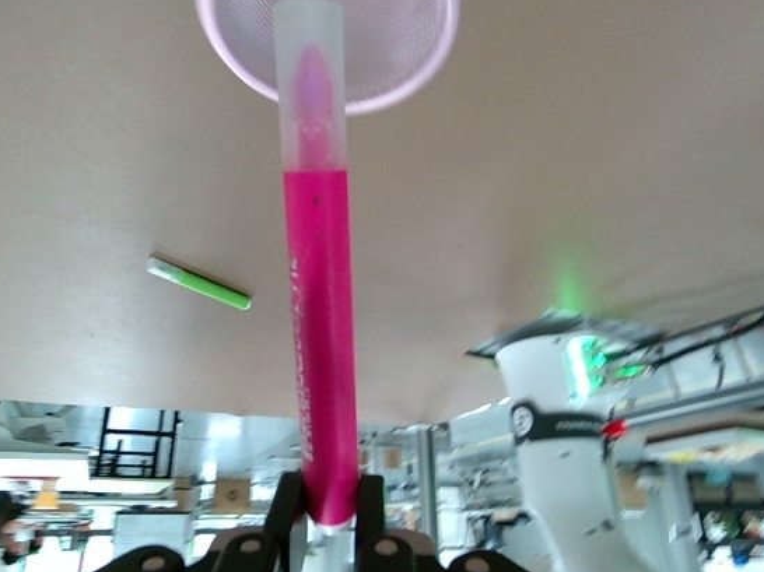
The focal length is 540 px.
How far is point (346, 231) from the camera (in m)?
0.13
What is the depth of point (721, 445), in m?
1.43
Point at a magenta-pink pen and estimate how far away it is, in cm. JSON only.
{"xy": [307, 21], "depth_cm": 11.4}
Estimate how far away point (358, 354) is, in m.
0.84
